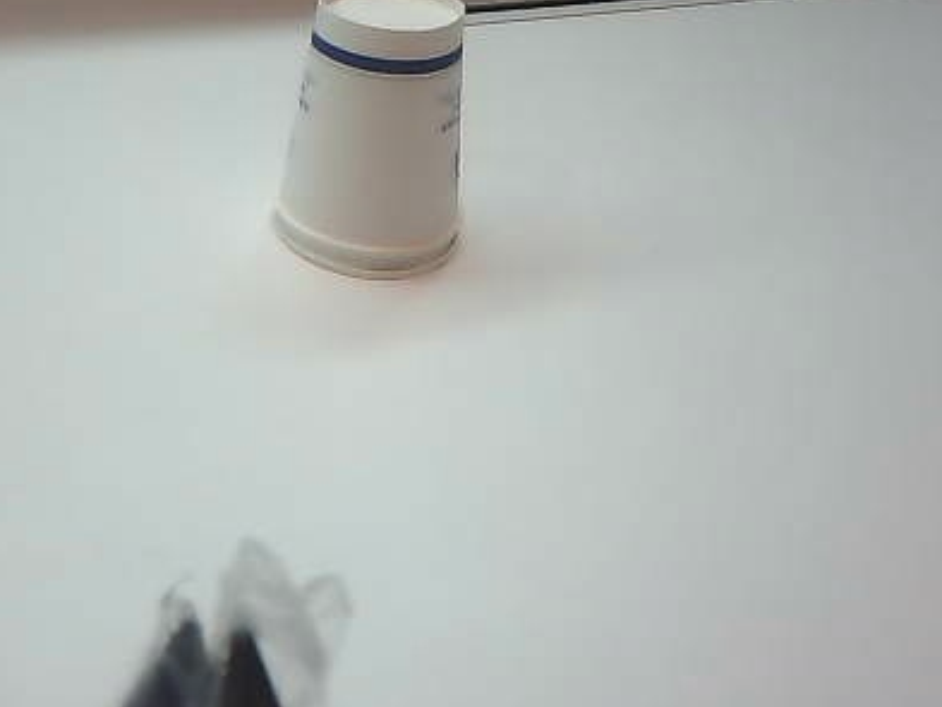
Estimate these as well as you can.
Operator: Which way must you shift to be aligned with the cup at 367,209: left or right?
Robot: right
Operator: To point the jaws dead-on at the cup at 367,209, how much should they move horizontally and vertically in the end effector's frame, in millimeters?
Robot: right: 26 mm; down: 113 mm
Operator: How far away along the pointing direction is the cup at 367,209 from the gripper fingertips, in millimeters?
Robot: around 291 mm
